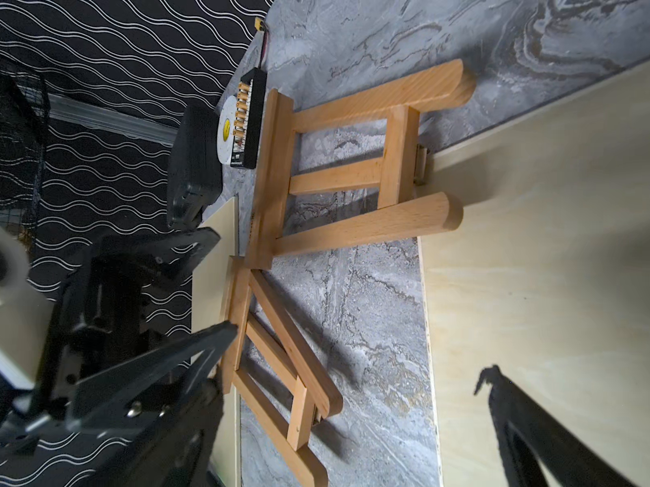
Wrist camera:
Measured only along the gripper's pointing direction, how far away from the fingertips is the pale board at column 592, row 278? -> Approx. 46 mm
For a straight-on approach to the pale board at column 592, row 278, what lateral and vertical repositioning does the gripper need first? -> Right by 111 mm; up by 14 mm
Given the gripper's current pointing direction, how far ahead of the fingertips is the wooden easel? -> Approx. 121 mm
wrist view, how much up or down to line the jaws with the wooden easel? -> Up by 90 mm
How much left-right adjustment before the fingers are lined up with the wooden easel? -> Right by 47 mm
